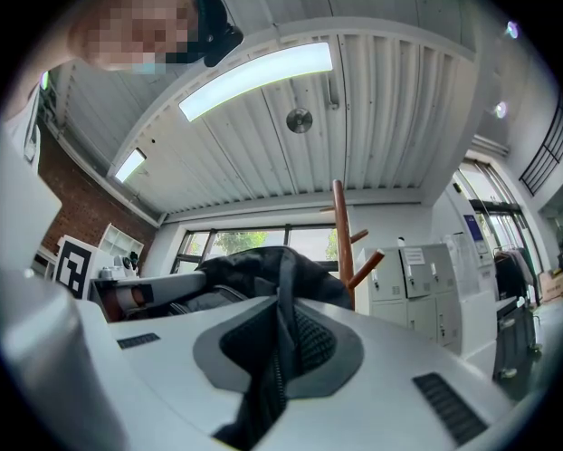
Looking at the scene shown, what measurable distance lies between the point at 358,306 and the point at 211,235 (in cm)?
287.6

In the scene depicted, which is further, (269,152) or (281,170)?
(281,170)

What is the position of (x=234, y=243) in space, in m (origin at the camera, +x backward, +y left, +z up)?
(-2.537, 0.897, -0.338)

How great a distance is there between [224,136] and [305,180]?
48.28 inches

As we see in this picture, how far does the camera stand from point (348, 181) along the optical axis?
1816mm

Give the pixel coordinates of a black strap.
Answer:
(279, 345)

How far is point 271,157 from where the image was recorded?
5.389 ft

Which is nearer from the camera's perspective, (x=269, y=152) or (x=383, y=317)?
(x=383, y=317)

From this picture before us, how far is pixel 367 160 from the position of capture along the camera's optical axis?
1475 millimetres

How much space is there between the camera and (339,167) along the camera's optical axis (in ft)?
5.368

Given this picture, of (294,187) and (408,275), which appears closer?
(408,275)

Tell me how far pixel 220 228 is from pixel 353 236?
9.540ft

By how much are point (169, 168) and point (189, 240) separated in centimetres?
176.3

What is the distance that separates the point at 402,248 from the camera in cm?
95.5

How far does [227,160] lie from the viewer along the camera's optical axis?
1733 millimetres

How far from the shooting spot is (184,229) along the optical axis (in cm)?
303.3

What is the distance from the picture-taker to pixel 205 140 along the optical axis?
4.872 feet

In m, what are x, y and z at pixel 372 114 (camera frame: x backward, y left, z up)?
(-1.004, -0.914, 1.137)
